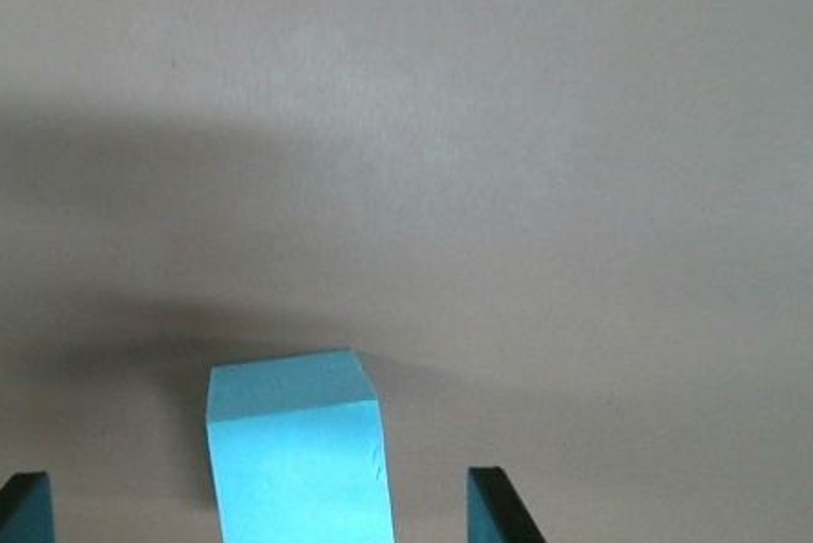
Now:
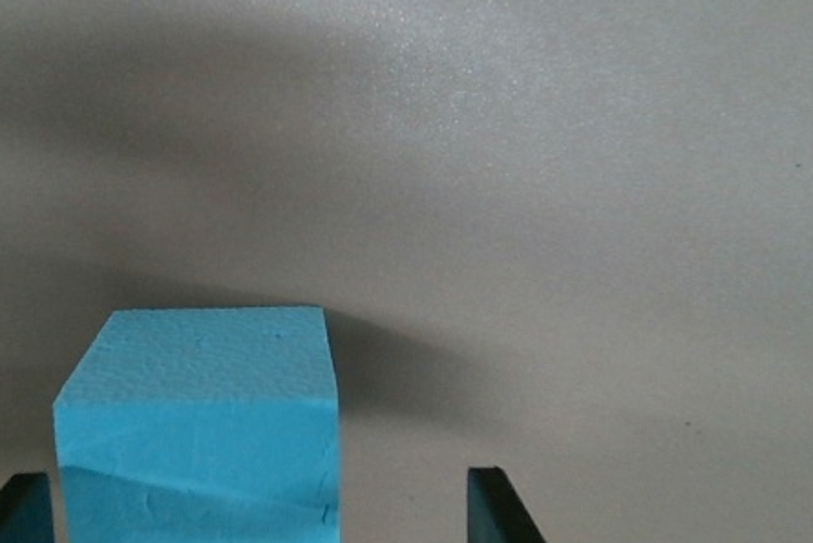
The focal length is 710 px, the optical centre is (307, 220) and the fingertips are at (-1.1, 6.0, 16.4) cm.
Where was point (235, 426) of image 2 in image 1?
[312, 426]
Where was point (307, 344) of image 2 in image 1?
[350, 372]
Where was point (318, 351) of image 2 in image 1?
[358, 375]
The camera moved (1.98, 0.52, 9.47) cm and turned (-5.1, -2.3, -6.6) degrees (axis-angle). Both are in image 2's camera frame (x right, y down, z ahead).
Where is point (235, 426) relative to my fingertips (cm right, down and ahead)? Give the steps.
In image 1: (312, 426)
Lens distortion: small
With the camera's turn undone = (312, 426) rotated by (5.1, 2.3, 6.6) degrees = (320, 360)
Disparity in x = 320 − 235 = 85 px
Pixels from centre = 320 − 307 = 13 px
Depth = (focal length × move right − pixels from centre × move ahead) ÷ disparity = (710 × 1.98 − 13 × 9.47) ÷ 85 = (1405.8 − 123.11) ÷ 85 = 1282.69 ÷ 85 = 15.1 cm
Right of the camera = (x − centre x) × depth ÷ focal length = (235 − 307) × 15.1 ÷ 710 = -1.5 cm
Down from the camera = (y − centre y) × depth ÷ focal length = (426 − 220) × 15.1 ÷ 710 = 4.4 cm
From the fingertips = (right, down, depth) − fingertips = (-1.5, 4.4, 15.1) − (-1.1, 6.0, 16.4) = (-0.4, -1.6, -1.3) cm
If I closed now, would that point be between the fingertips? maybe
